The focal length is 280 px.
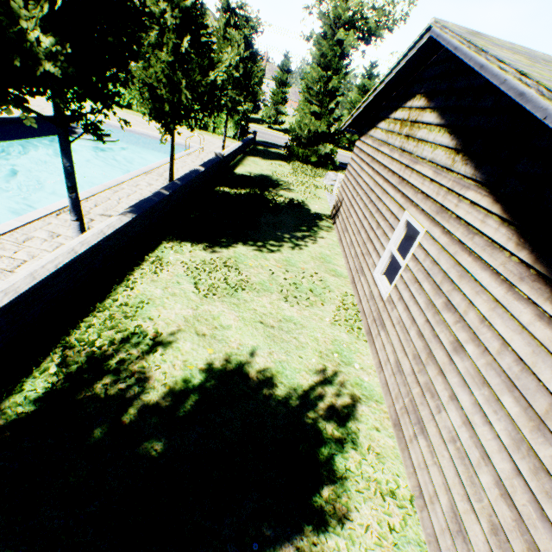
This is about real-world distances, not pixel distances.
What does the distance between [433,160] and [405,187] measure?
877 mm

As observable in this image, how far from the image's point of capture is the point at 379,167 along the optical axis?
7.92 meters

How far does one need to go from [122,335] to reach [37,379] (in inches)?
46.0

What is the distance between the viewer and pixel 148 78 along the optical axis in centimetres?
934

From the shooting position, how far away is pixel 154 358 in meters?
4.35

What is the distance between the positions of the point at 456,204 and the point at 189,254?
19.0ft

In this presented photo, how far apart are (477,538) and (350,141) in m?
43.2

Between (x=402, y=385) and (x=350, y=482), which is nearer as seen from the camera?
(x=350, y=482)

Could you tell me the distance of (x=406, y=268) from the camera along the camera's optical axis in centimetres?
511

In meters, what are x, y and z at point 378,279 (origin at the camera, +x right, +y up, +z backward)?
(2.30, -0.09, -6.21)

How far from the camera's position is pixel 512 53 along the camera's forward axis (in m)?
4.04

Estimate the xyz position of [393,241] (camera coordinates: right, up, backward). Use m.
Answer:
(2.54, 0.73, -5.95)

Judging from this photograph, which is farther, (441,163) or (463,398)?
(441,163)

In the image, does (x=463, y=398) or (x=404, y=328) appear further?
(x=404, y=328)

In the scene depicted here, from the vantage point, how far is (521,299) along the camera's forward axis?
9.18 feet

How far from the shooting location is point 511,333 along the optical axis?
9.24ft

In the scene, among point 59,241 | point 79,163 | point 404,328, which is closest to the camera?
point 404,328

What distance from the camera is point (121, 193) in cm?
916

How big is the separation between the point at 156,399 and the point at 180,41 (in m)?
10.2

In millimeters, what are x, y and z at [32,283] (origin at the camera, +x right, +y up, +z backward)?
(-3512, -106, -3979)

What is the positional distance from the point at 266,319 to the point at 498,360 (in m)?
3.82

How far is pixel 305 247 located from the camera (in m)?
9.23

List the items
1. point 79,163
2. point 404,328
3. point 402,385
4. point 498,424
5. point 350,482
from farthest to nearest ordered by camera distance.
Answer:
point 79,163, point 404,328, point 402,385, point 350,482, point 498,424
